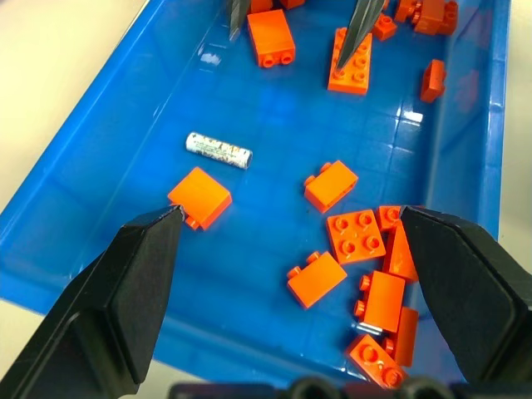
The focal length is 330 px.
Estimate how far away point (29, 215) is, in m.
0.16
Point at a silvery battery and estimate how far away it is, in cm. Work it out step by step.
Pixel: (222, 151)
Edges: (186, 139), (250, 160)
Size in pixels = sqrt((250 - 186)**2 + (160 - 139)**2) = 67 px
Real size ~ 4.5 cm
Distance from the camera = focal length * real size / size in pixels = 330 * 4.5 / 67 = 22.2 cm
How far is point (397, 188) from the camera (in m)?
0.21
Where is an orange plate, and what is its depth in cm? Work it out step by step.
Pixel: (204, 199)
Edges: (181, 182), (217, 216)
Size in pixels = sqrt((217 - 181)**2 + (216 - 182)**2) = 50 px
Real size ~ 3.1 cm
Distance from the camera = focal length * real size / size in pixels = 330 * 3.1 / 50 = 20.5 cm
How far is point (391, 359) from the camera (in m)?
0.16
